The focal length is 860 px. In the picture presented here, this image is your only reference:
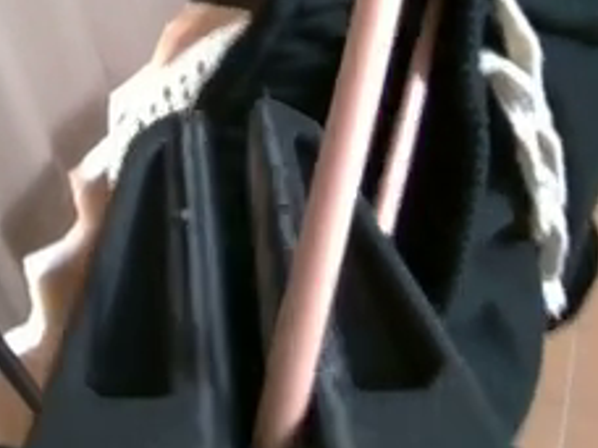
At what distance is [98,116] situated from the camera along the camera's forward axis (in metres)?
1.526

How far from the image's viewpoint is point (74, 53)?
136.4 centimetres

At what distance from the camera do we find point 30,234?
1.366 m

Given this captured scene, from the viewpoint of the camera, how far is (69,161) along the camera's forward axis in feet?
4.719

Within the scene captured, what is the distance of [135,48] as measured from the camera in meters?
1.614

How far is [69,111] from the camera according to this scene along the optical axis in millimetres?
1394

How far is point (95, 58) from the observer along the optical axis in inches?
57.18

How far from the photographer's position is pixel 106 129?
1568 millimetres

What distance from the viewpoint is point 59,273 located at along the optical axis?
4.702ft
